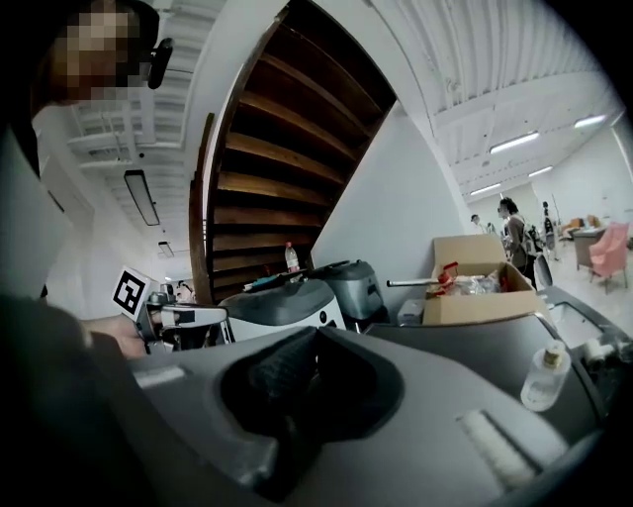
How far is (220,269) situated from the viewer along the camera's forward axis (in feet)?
4.462

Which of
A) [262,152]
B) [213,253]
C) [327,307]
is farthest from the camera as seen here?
[213,253]

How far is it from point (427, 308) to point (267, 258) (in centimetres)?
162.8

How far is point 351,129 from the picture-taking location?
1124 millimetres

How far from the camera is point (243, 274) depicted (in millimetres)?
1722

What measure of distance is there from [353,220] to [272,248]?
94.4 centimetres

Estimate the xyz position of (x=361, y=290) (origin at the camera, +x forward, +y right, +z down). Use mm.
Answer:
(1073, 335, 284)

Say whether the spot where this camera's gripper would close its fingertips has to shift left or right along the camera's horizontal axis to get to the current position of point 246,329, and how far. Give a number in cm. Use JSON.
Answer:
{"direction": "left", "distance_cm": 24.8}

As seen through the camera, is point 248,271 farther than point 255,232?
Yes

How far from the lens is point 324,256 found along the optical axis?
6.151 ft

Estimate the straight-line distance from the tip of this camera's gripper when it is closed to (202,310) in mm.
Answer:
194

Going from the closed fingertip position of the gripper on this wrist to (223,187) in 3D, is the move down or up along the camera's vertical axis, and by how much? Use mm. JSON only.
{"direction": "up", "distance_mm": 501}

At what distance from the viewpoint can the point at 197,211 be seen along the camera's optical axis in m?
1.311

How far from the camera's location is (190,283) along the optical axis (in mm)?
3785

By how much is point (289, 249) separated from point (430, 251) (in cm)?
119.7

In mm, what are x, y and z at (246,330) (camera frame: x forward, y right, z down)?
(483, -255, 284)

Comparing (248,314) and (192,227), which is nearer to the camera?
(248,314)

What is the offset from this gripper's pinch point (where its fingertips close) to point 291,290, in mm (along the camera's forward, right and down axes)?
(465, -92, 96)

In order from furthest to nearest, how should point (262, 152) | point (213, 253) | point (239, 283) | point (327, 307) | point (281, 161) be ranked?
point (239, 283)
point (213, 253)
point (281, 161)
point (262, 152)
point (327, 307)

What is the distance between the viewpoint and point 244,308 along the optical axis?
525 millimetres

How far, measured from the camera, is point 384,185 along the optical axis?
1326 millimetres

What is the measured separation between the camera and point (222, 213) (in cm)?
105.7

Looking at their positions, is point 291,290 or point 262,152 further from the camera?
point 262,152

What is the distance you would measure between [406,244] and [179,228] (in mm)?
4085

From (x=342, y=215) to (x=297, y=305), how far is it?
1.332m

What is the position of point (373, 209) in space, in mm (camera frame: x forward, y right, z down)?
(1427, 573, -436)

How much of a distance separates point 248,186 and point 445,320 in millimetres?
1397
